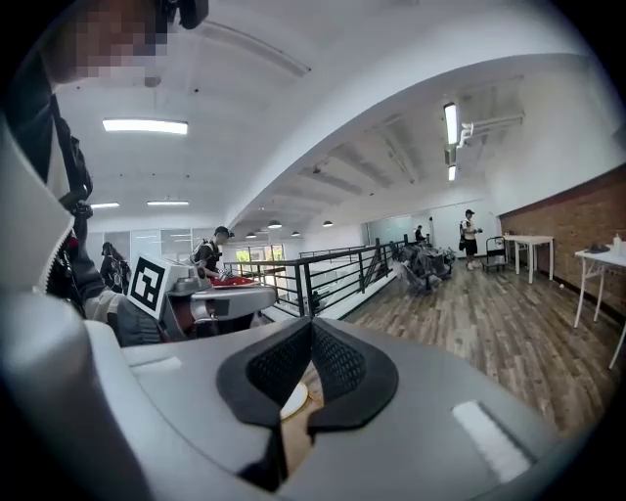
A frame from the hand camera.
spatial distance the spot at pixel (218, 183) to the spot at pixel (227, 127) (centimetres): 247
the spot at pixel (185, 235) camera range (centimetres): 415
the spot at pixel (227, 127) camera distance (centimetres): 221
